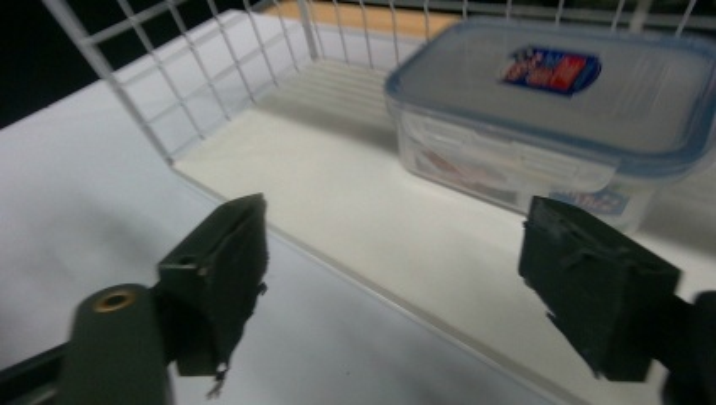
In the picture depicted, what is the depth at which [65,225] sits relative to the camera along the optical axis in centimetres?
24.1

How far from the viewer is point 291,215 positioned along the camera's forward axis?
19.6 cm

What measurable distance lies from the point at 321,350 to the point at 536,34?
0.182 meters

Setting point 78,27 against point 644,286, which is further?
point 78,27

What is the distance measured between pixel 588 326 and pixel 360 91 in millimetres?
227

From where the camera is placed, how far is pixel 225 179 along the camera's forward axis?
225mm

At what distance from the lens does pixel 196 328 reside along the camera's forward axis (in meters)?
0.068

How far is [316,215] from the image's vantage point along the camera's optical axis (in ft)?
0.634

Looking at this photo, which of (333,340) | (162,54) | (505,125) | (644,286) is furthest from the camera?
(162,54)

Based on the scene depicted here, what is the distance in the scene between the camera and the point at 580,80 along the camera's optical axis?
0.150 m

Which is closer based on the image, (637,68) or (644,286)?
(644,286)

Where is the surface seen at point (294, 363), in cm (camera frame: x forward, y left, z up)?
(15.5, 2.7, -6.9)

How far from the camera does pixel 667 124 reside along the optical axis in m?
0.126

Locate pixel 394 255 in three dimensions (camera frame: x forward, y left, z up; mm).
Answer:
(169, -17, -25)

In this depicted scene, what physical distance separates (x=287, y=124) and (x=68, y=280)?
0.160 metres

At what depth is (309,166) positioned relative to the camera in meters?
0.220

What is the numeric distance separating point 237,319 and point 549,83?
14.9 centimetres

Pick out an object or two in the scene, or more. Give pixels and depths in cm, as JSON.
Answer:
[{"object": "lidded plastic container", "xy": [554, 118], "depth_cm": 13.7}]
